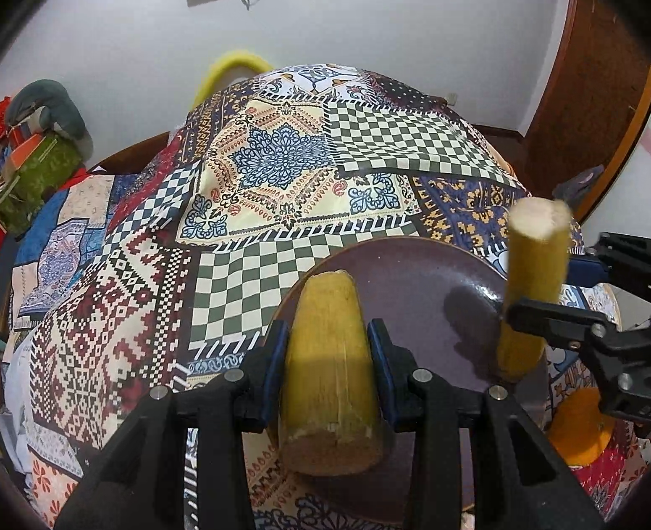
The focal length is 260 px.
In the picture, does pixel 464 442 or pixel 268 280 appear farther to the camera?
pixel 268 280

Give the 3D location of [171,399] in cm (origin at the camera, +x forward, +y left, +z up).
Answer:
(6.1, 4.7, -4.1)

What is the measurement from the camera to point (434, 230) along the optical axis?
8.59 inches

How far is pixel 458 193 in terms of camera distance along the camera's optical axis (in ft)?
0.848

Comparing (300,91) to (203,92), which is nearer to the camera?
(300,91)

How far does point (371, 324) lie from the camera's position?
4.36 inches

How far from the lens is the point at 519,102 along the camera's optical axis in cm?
127.0

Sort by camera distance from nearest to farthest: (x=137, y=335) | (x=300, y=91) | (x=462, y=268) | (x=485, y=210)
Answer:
(x=137, y=335)
(x=462, y=268)
(x=485, y=210)
(x=300, y=91)

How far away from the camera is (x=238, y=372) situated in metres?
0.077

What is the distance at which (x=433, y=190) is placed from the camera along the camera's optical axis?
252 mm

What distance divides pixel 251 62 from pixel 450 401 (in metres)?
1.316

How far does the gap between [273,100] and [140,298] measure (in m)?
0.320

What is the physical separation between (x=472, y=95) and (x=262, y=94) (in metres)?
1.654

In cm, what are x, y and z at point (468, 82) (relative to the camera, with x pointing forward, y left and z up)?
(113.8, -90.4, 115.3)

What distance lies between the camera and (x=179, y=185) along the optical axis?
283 millimetres

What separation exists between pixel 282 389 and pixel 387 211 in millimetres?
201

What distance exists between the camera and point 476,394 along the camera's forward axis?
0.218 feet

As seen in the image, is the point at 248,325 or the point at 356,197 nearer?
the point at 248,325

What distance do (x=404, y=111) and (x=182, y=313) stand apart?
425mm

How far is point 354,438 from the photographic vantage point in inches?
2.54

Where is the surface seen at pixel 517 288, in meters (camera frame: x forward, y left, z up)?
(0.093, -0.086, -0.011)

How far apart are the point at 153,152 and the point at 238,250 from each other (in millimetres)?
600

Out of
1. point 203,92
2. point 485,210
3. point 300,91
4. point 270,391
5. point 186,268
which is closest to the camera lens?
point 270,391
